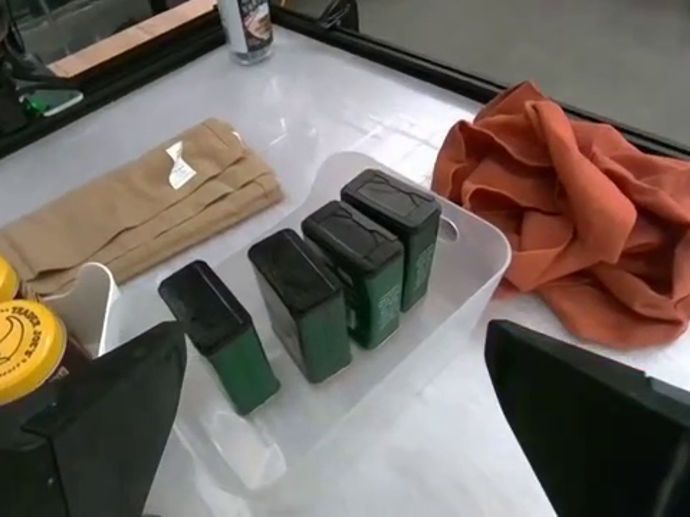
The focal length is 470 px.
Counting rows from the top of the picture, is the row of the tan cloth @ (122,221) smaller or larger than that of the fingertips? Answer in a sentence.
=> The row number is smaller for the tan cloth @ (122,221).
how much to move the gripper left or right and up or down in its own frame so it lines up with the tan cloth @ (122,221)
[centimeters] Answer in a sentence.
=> In the end effector's frame, pointing the fingers straight at the tan cloth @ (122,221) calls for a shift of 16.5 centimeters left and 5.8 centimeters down.
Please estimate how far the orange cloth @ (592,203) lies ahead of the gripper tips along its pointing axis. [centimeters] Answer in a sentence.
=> Along the tool axis, the orange cloth @ (592,203) sits beyond the tool tip by 18.7 centimeters.
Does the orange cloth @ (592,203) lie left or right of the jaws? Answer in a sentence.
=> In this image, the orange cloth @ (592,203) sits on the gripper's right.
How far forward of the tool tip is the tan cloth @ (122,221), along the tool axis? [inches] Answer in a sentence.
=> Projected onto the approach axis, the distance from the fingertips to the tan cloth @ (122,221) comes to 12.1 inches.
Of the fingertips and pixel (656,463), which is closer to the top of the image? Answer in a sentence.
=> The fingertips are nearer the top of the image than pixel (656,463).
